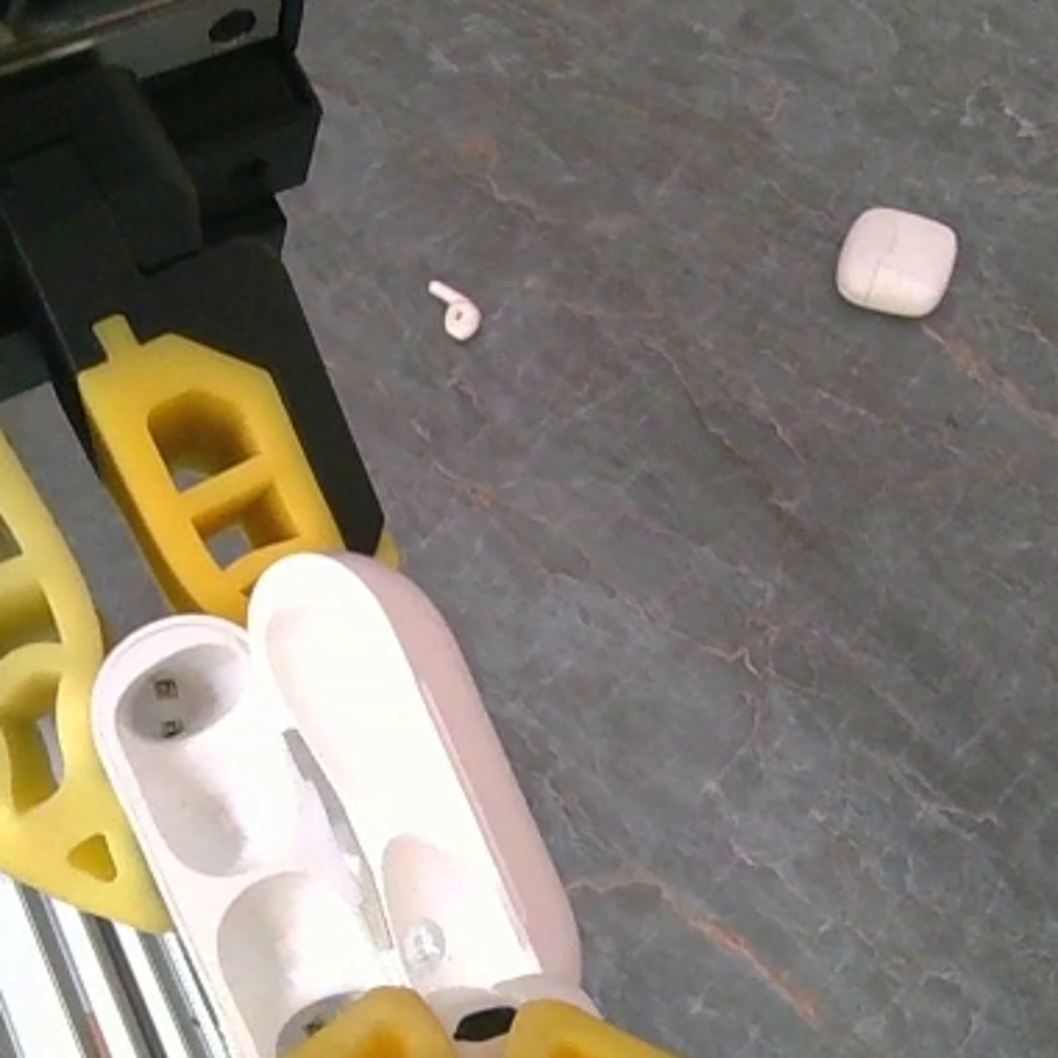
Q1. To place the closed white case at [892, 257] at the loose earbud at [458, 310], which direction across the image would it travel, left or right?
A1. Left.

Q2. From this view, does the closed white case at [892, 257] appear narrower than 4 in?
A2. Yes.

